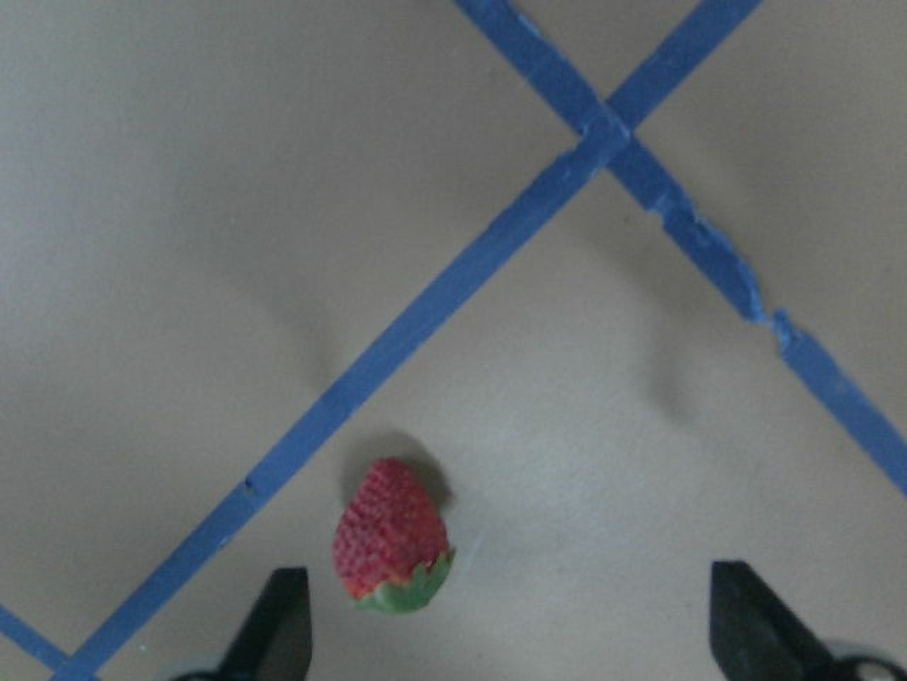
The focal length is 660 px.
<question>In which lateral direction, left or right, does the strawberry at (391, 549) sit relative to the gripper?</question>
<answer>Left.</answer>
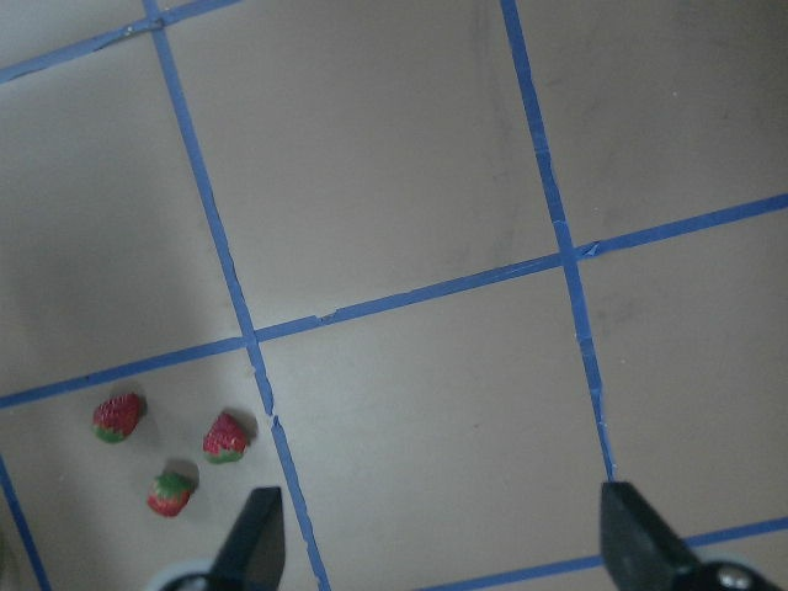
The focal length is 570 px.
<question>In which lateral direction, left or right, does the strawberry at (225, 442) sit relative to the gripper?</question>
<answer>Left.</answer>
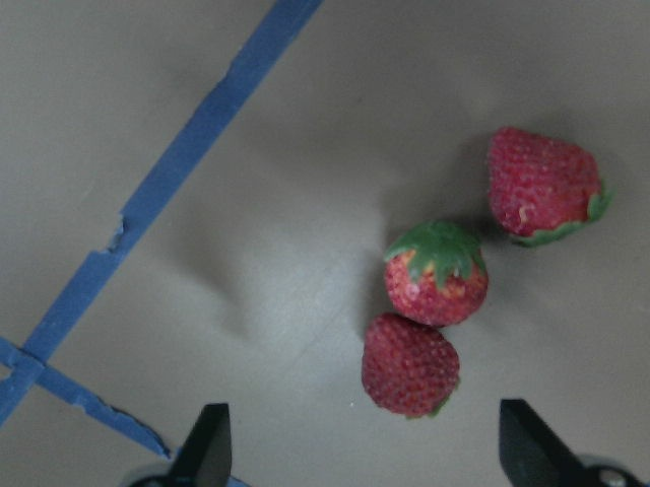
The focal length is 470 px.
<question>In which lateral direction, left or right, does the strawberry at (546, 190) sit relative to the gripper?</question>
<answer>Right.</answer>
